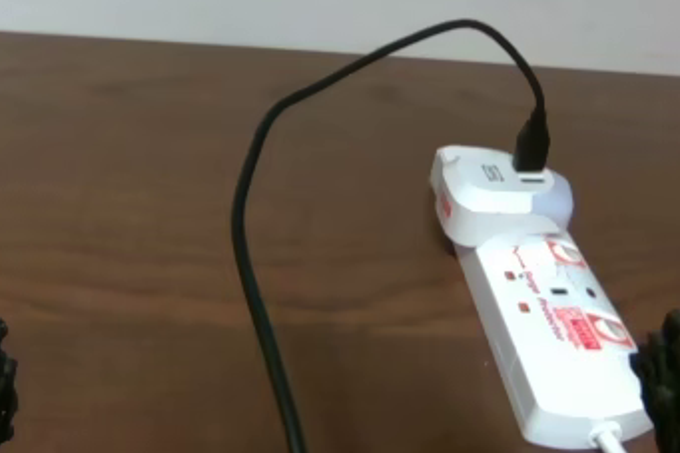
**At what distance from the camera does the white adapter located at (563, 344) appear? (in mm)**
Looks like 300 mm.

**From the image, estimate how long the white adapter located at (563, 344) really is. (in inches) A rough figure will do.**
Roughly 6 in at its longest.

